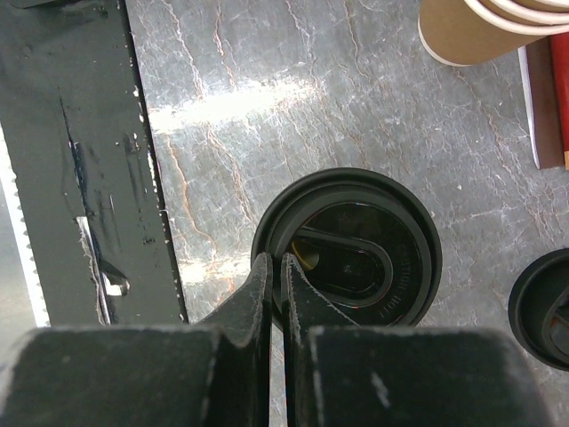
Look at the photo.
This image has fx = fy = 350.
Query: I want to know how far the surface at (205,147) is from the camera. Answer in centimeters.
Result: Roughly 26.2 cm.
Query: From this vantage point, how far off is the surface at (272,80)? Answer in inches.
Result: Roughly 9.9 in.
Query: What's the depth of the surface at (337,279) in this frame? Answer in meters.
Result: Roughly 0.162 m.
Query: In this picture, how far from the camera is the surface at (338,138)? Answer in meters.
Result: Roughly 0.252 m.
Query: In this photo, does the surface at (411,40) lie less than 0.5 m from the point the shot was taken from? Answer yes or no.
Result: Yes.
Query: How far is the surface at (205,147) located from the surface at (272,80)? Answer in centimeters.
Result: Roughly 6.9 cm.
